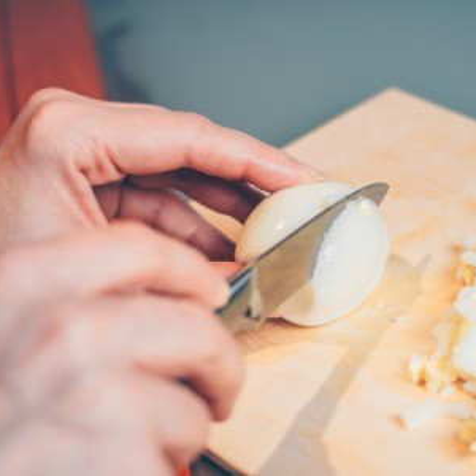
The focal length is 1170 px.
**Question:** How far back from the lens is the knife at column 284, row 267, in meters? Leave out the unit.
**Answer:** 0.401

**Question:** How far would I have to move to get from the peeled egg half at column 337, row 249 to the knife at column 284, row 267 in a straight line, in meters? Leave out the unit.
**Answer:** 0.030

